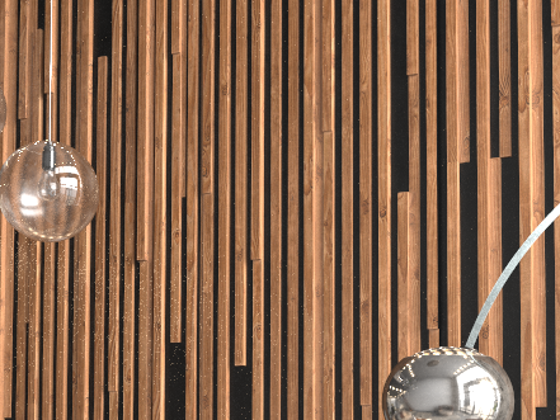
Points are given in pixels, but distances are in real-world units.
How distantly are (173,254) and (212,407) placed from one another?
2.37 ft

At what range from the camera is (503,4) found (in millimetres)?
4528

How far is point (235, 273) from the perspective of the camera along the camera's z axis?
486 cm

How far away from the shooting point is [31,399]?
5.26 m

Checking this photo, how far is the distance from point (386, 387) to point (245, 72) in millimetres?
2651

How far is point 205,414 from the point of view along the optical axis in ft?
15.8

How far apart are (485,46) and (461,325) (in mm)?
1099

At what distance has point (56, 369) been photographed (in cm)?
525

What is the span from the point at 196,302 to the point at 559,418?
67.1 inches

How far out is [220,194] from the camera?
4.97m

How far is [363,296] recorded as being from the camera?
4.55m

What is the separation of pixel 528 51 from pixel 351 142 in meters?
0.80

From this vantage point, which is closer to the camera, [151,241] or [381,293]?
[381,293]

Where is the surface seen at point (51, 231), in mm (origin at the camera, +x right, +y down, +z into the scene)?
(-535, 54, 2647)

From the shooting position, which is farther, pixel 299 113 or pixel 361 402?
pixel 299 113

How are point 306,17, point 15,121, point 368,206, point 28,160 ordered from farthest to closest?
point 15,121 → point 306,17 → point 368,206 → point 28,160

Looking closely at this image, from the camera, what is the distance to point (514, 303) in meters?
4.27

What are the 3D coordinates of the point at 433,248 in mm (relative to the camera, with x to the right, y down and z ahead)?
(611, 152, 4440)

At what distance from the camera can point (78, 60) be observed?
5.52 metres

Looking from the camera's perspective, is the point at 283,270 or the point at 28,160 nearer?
the point at 28,160

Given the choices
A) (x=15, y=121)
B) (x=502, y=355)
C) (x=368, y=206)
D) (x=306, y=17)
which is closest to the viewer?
(x=502, y=355)

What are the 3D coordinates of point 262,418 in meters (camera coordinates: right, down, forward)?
(-0.08, 0.88, 4.68)

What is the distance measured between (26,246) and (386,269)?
191cm
